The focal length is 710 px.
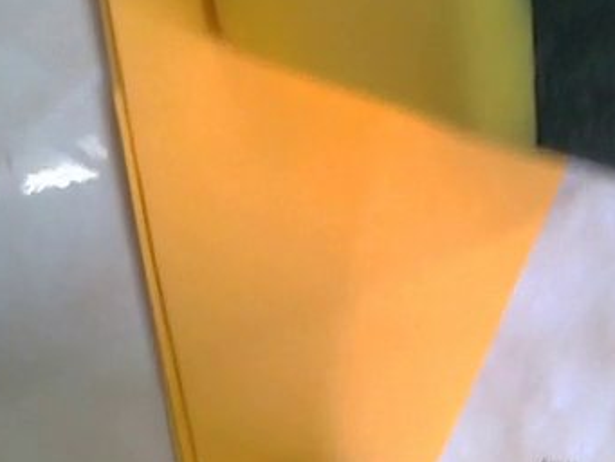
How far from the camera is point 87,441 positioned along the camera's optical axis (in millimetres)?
72

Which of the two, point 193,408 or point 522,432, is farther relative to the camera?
point 522,432

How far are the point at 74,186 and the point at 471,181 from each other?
58 mm

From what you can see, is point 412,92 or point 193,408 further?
point 193,408

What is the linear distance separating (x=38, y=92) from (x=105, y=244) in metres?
0.015

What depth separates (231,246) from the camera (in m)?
0.082

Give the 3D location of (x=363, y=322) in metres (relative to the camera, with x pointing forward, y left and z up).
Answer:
(0.094, -0.008, -0.012)

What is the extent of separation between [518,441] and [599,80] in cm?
8.7

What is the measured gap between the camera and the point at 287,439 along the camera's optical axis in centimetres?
8.7

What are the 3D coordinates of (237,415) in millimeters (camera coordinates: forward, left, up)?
(83, 8, -22)

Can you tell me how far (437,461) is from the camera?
10.4 cm

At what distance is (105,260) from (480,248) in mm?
58

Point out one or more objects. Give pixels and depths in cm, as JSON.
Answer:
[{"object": "orange paper", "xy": [330, 318], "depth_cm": 9.1}]

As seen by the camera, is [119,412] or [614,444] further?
[614,444]

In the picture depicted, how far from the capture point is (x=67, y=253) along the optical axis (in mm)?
71

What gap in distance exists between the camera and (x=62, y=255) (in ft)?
0.232

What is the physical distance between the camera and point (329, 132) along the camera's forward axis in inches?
3.52

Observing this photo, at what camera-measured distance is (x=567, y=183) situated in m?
0.121
